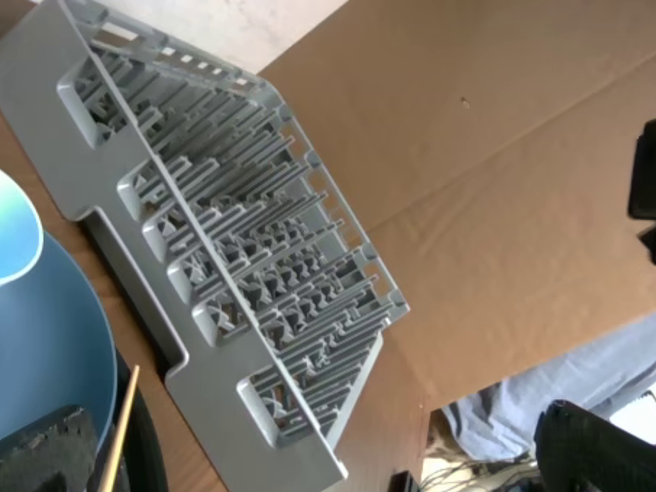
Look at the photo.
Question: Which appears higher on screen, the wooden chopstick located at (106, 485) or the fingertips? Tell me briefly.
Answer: The fingertips are higher in the image.

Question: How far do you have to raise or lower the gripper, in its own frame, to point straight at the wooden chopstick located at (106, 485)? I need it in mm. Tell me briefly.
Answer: You'd move 178 millimetres down.

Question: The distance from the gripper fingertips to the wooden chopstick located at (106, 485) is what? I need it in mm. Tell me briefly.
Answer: Approximately 254 millimetres.

